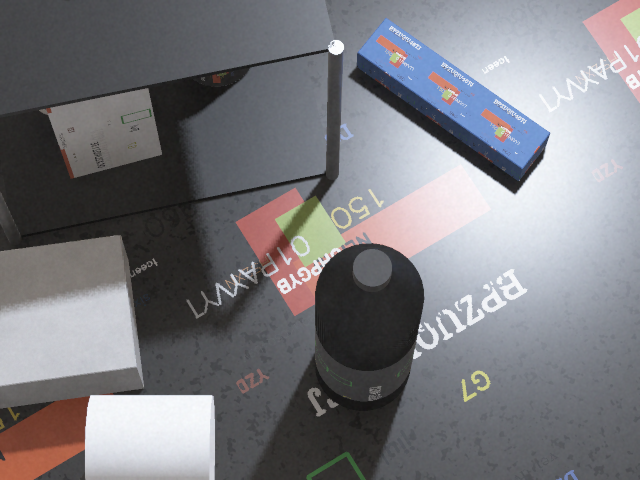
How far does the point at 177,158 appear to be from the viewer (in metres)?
1.886

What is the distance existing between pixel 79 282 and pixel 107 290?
2.6 cm

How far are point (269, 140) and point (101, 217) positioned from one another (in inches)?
6.84

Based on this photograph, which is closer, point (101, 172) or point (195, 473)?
point (195, 473)

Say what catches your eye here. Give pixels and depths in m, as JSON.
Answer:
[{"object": "bottle", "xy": [366, 325], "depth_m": 1.581}]

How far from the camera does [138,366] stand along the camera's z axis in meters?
1.779

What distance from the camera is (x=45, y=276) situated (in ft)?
5.813

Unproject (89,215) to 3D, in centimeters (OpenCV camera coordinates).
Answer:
(-21.5, -2.3, 186.9)

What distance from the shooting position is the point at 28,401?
181.0 cm

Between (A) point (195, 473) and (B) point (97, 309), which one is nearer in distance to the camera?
(A) point (195, 473)

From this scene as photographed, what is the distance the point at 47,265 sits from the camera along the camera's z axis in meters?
1.775

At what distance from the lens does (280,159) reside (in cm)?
188.6

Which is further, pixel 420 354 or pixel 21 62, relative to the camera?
pixel 420 354

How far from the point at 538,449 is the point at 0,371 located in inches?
19.14

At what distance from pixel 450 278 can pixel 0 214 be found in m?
0.417

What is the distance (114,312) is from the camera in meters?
1.762

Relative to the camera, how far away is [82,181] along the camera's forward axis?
1879 millimetres

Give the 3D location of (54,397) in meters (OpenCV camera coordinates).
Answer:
(-0.240, 0.142, 1.810)
